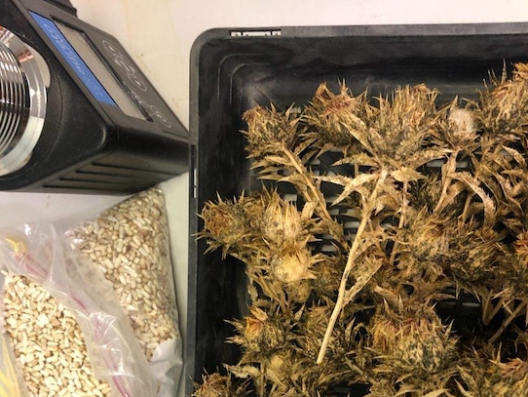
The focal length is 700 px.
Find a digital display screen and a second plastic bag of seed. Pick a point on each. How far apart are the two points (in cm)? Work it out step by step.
Digital display screen: pixel (88, 65), depth ≈ 34.4 cm
Second plastic bag of seed: pixel (53, 349), depth ≈ 37.8 cm
Gap in the image plane ≈ 14.5 cm
Depth gap = 37.8 - 34.4 = 3.4 cm
Distance = sqrt(gap in the image plane^2 + depth gap^2) = sqrt(14.5^2 + 3.4^2) = 14.9 cm
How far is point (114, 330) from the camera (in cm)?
37.9
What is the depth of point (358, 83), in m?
0.361
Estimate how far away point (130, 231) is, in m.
0.396
